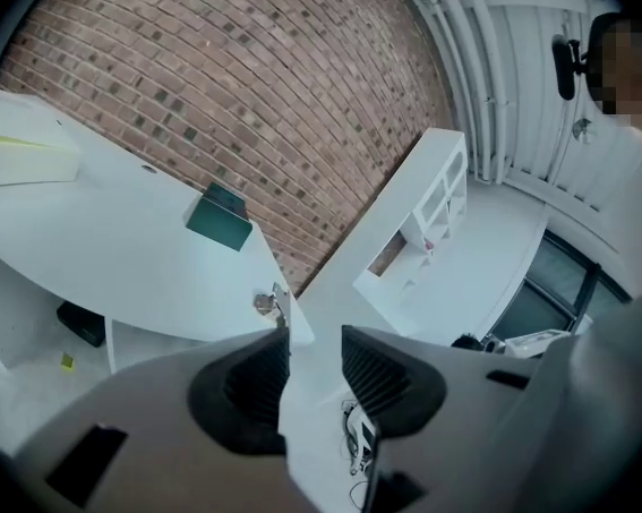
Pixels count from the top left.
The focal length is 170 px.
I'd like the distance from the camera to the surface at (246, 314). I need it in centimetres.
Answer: approximately 26.1 centimetres
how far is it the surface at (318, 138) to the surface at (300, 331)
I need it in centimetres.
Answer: approximately 79.0 centimetres
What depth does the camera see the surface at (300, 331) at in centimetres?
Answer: approximately 32.1 centimetres
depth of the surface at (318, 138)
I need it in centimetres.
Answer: approximately 69.5 centimetres
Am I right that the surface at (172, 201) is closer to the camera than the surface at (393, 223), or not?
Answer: yes
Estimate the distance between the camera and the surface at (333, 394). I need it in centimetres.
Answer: approximately 73.2 centimetres
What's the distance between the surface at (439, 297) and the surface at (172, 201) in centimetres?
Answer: approximately 187.5 centimetres
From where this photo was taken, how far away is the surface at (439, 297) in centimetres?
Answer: approximately 137.8 centimetres
